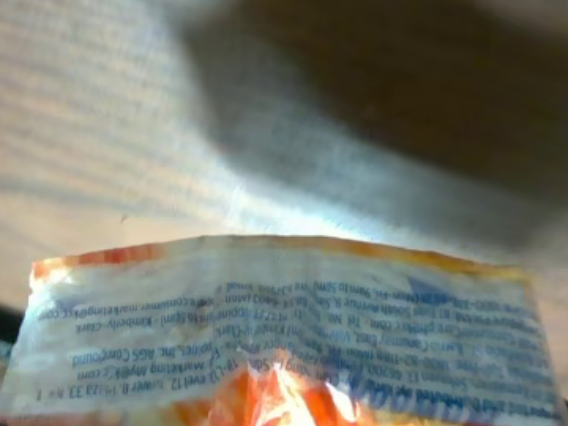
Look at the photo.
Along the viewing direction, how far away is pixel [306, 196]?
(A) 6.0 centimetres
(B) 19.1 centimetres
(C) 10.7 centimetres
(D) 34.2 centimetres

C

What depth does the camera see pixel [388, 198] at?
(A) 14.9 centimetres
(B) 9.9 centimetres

B

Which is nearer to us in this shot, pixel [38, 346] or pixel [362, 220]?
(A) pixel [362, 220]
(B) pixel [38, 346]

B

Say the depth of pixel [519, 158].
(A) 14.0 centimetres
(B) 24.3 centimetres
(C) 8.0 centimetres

C

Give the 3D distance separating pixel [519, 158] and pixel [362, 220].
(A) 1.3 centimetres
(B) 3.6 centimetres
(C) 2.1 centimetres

B

